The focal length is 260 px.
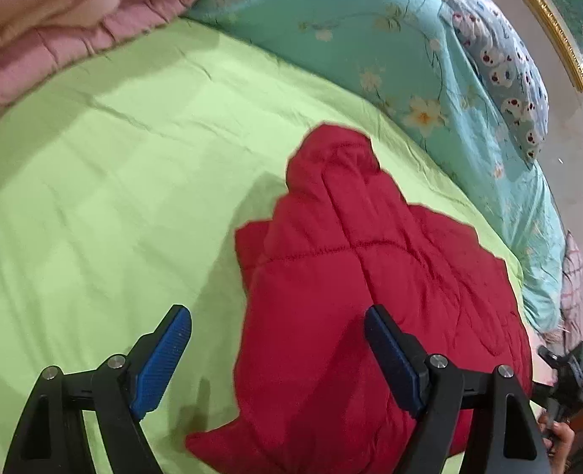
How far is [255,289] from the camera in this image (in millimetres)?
142

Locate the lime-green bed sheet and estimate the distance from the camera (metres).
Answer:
(100, 181), 0.189 metres

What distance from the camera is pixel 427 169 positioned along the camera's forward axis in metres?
0.586

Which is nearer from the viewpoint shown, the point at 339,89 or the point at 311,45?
the point at 311,45

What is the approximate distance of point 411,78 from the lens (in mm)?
449

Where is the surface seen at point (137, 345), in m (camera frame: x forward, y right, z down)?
(0.075, -0.054, 0.038)

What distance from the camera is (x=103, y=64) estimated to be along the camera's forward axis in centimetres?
25.7

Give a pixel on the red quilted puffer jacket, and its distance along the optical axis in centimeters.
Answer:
(358, 307), 14.2 centimeters

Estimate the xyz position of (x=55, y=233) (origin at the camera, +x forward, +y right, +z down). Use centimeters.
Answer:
(14.5, -18.8, -0.3)

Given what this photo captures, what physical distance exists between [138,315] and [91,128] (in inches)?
8.43

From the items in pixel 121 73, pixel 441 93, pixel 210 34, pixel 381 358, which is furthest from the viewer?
pixel 441 93

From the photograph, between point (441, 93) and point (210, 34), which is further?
point (441, 93)

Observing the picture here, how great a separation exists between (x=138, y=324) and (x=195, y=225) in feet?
0.333

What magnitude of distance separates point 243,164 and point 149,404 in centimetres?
27.4

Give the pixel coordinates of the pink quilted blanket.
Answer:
[28, 24]

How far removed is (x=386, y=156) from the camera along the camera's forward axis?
0.520 meters

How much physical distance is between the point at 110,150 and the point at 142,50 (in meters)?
0.266

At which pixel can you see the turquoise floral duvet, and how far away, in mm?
(397, 54), 414 mm

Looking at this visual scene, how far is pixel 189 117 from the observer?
0.289m

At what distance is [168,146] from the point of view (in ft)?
0.820

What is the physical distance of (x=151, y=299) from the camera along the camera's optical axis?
0.167 metres
